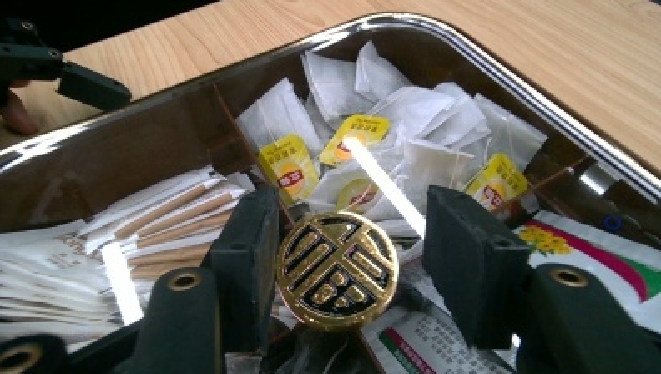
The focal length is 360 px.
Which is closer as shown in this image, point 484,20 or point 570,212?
point 570,212

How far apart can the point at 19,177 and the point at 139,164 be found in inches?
1.94

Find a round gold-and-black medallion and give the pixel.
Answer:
(338, 267)

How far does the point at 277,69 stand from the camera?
0.191 meters

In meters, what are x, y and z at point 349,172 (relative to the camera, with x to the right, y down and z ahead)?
(0.008, -0.006, 0.149)

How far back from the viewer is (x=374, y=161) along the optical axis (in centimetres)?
15.3

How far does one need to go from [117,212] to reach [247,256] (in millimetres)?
125

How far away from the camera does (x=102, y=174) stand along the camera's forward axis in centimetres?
17.5

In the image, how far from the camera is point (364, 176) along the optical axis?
0.496 ft

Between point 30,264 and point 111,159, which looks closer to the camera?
point 30,264

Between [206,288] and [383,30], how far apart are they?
18.4cm

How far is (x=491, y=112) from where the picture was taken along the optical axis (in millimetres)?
175

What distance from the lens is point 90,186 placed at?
0.175 metres

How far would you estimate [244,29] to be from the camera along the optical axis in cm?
30.6

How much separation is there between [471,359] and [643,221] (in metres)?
0.093

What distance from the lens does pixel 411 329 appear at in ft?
0.464

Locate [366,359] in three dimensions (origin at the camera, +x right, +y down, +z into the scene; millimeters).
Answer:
(11, 53, 111)

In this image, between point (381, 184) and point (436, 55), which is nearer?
point (381, 184)
